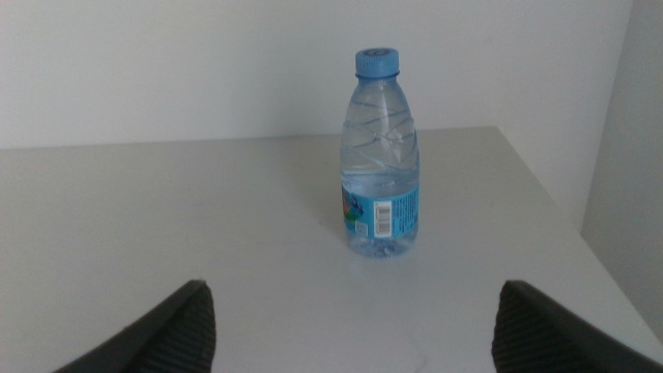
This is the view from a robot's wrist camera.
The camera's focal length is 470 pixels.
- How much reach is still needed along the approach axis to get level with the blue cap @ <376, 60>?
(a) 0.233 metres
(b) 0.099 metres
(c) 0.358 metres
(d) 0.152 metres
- a
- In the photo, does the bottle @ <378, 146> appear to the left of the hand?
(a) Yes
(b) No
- b
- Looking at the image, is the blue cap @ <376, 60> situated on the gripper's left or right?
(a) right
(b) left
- a
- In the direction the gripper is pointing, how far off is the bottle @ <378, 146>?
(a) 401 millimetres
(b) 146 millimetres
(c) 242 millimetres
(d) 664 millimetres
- c
